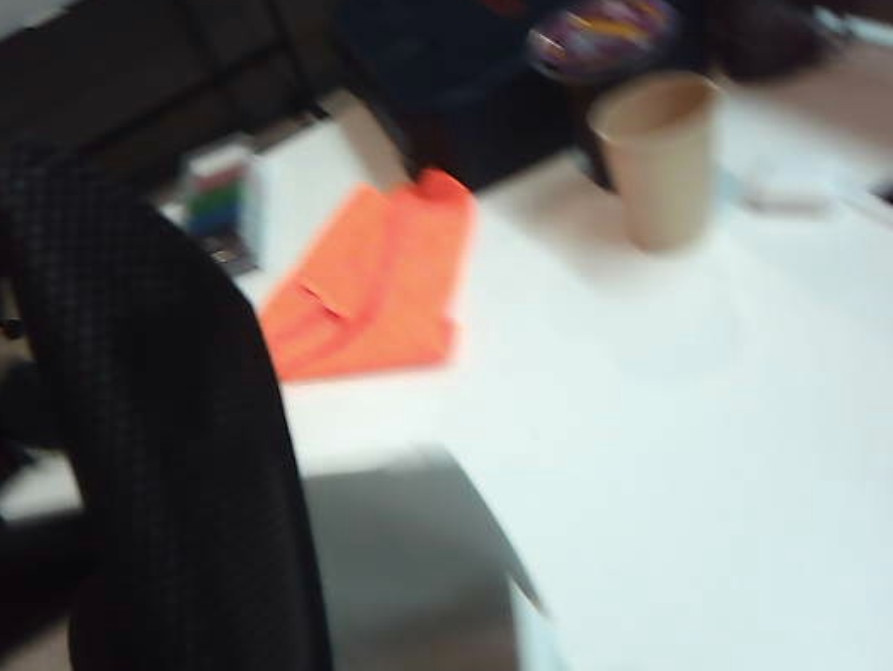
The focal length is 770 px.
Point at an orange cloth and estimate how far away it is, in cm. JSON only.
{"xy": [362, 306], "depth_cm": 61.3}
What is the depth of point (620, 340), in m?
0.50
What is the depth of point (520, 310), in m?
0.56
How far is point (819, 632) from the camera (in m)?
0.34
